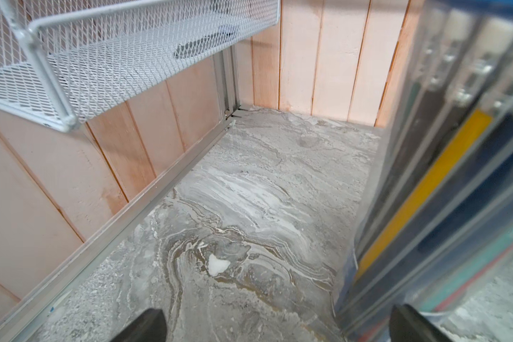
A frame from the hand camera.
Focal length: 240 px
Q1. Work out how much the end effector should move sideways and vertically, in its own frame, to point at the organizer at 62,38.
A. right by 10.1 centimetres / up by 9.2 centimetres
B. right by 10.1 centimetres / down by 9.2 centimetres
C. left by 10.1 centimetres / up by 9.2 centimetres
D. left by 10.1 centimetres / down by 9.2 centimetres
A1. C

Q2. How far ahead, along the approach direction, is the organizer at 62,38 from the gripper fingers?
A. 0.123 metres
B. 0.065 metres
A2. B

